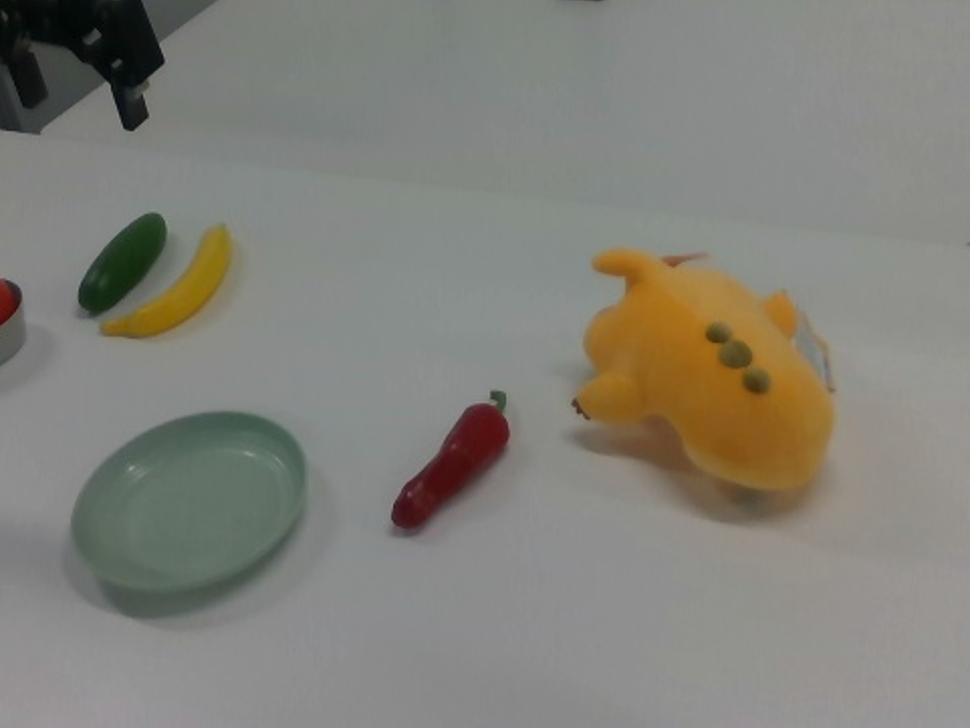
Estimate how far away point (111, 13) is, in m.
0.793
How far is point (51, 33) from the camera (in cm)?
82.1
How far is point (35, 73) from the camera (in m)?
0.897
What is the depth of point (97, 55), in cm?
82.5
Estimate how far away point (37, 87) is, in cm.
90.2
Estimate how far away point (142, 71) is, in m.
0.821
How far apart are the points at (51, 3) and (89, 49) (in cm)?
3.9
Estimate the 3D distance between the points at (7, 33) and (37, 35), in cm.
2.2
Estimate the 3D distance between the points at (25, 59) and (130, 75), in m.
0.114
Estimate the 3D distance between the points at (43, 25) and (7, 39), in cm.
4.6
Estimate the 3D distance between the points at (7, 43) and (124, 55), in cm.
10.0
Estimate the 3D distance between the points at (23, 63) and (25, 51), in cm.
0.9
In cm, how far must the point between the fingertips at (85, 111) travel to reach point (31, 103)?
4.4
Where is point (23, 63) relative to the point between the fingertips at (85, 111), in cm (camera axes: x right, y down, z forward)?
-4.4, -3.4, -0.6
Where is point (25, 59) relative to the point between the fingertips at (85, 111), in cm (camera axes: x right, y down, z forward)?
-4.3, -3.8, -0.4
